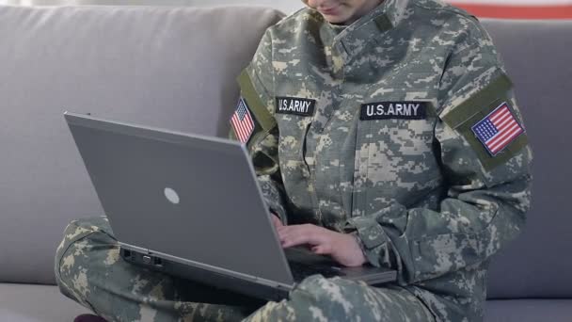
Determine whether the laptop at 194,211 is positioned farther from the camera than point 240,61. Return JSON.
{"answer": false}
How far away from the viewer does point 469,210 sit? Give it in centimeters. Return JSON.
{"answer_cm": 242}
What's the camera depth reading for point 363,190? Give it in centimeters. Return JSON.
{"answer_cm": 252}
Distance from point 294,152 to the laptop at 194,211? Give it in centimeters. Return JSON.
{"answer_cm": 43}
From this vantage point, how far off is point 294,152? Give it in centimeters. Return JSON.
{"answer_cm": 260}
